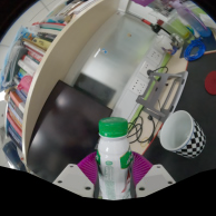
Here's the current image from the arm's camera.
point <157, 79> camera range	468 mm
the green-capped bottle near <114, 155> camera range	98 mm
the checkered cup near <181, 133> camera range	162 mm
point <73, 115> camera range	439 mm
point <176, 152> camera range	126 mm
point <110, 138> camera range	101 mm
